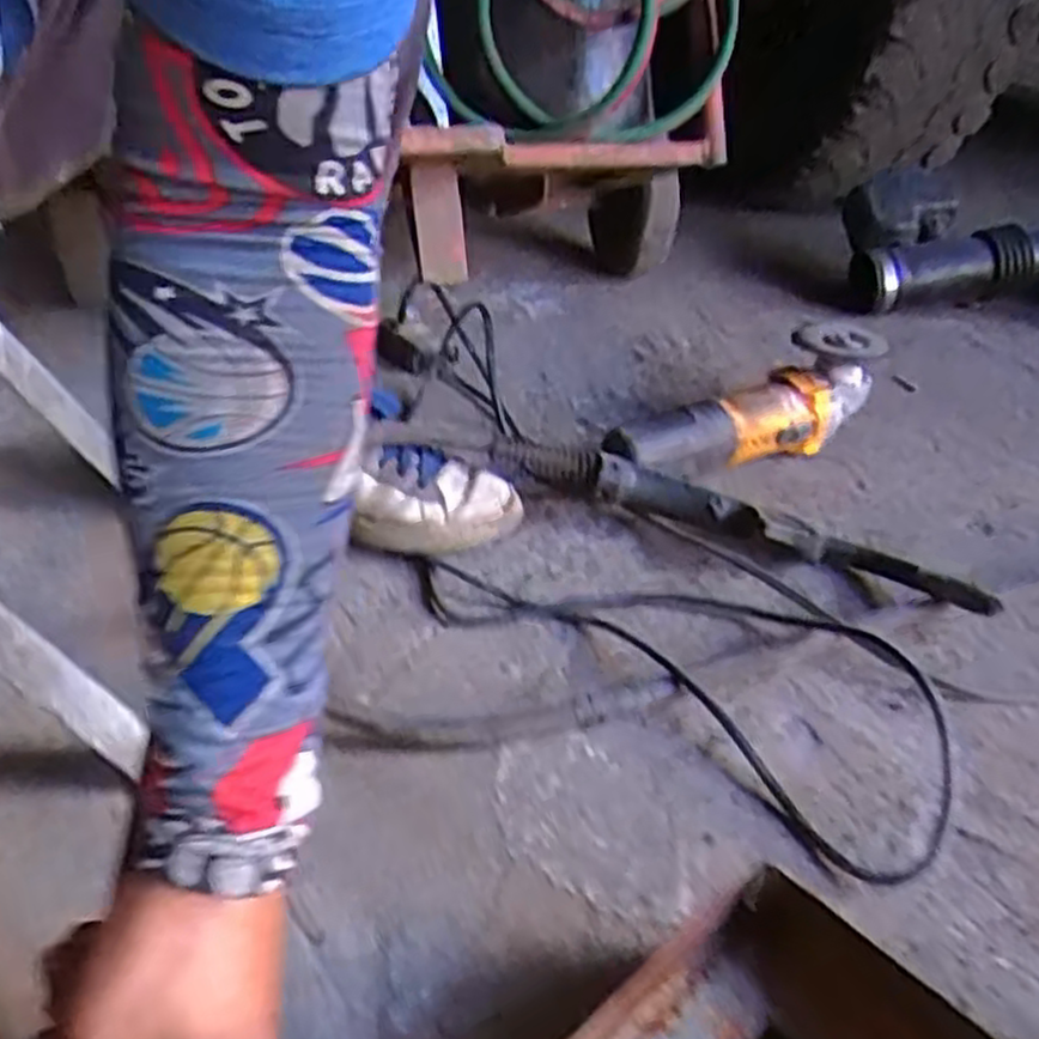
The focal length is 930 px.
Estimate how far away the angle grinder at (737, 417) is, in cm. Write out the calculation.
Opposite edges: (644, 466), (882, 337)
Actual size ≈ 23.3 cm
Apparent size = √((882 - 644)² + (466 - 337)²) = 271 px
Depth = focal length · actual size / apparent size = 930 · 23.3 / 271 = 80.0 cm
